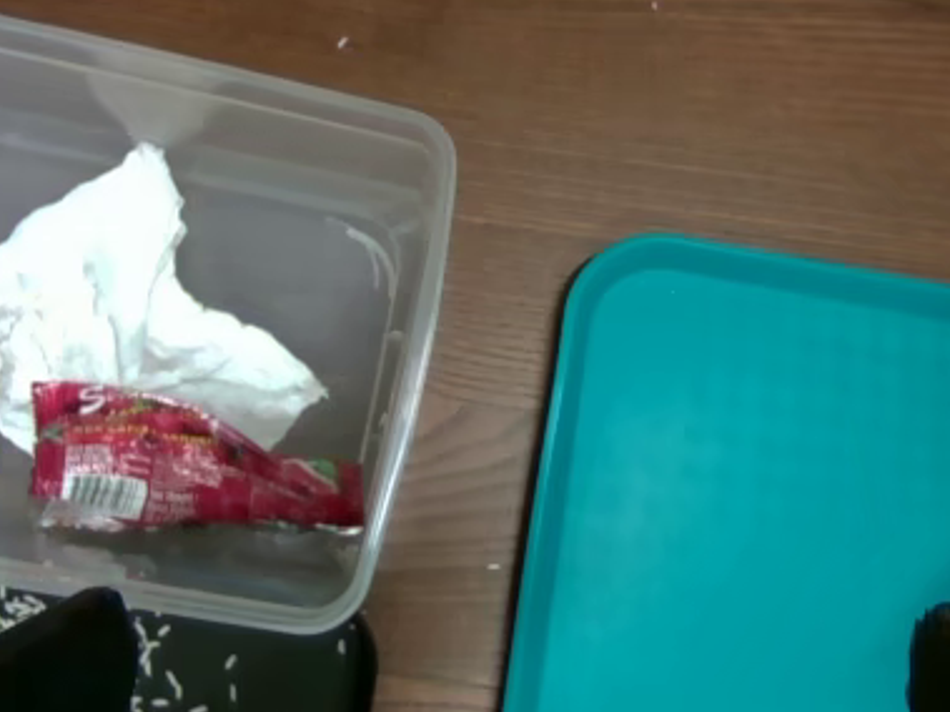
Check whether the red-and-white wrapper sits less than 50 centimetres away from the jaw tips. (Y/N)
Y.
